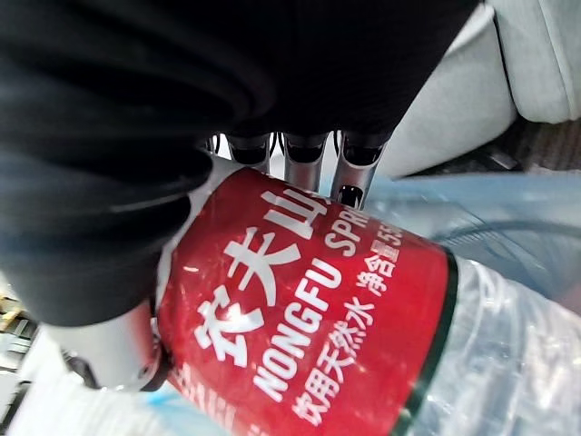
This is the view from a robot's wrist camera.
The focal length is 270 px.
Query: Give me the range from the camera to the point at <553, 242>. Give it in inches.
Result: Roughly 7.2 inches
Query: Is it the case that the point at <176, 282> lies farther from the camera than the point at <54, 327>? Yes or no?
Result: Yes
Query: How much distance lies between the point at <417, 379> and the point at <197, 268>, point to point, in inches?
Result: Roughly 2.7 inches
